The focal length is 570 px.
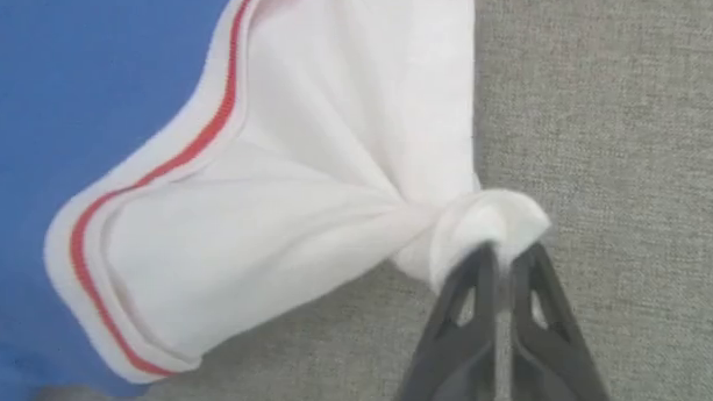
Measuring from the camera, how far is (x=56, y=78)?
0.666 ft

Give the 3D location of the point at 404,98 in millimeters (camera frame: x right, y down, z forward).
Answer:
(12, -25, 139)

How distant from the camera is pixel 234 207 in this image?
13.5 cm

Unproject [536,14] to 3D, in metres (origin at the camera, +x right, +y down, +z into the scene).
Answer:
(0.050, -0.053, 0.155)

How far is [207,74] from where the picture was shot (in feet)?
0.565

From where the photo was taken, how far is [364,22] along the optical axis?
0.147 m

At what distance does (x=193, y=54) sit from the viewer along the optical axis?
181mm

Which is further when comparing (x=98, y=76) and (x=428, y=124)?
(x=98, y=76)

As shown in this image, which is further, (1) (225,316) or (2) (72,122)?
(2) (72,122)

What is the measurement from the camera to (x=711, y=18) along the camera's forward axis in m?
0.137

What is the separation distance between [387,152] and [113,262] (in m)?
0.065

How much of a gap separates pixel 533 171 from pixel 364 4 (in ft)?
0.201

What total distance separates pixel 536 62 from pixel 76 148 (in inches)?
5.41

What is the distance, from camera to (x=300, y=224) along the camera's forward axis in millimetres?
129

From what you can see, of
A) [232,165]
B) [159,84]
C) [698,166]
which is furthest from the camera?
[159,84]

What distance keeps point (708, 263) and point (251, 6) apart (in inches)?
5.31

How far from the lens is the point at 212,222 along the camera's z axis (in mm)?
135

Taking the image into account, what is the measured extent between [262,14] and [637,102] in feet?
0.338

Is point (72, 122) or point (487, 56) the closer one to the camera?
point (487, 56)

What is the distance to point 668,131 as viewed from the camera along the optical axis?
134 millimetres

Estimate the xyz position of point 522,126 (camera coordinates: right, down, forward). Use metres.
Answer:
(0.044, -0.020, 0.148)

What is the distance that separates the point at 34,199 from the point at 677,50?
0.186 metres

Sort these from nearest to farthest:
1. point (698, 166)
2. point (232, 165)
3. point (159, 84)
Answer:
point (698, 166) < point (232, 165) < point (159, 84)
